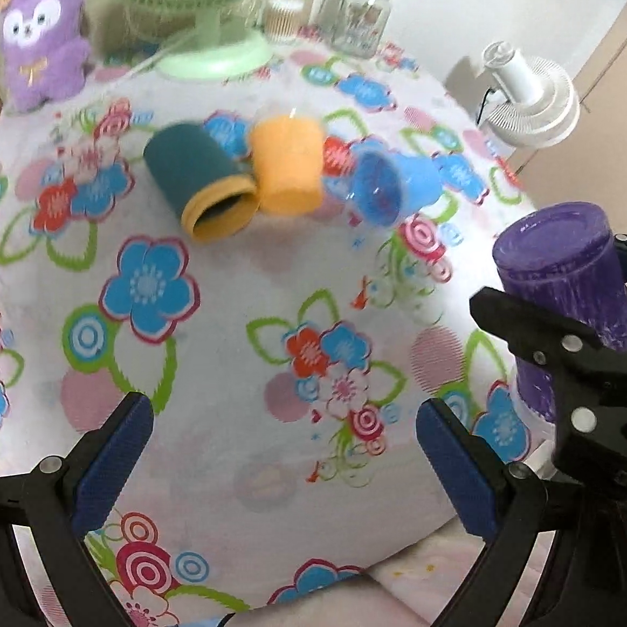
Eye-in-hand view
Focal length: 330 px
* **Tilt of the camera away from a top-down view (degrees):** 21
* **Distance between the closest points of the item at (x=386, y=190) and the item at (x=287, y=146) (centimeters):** 4.0
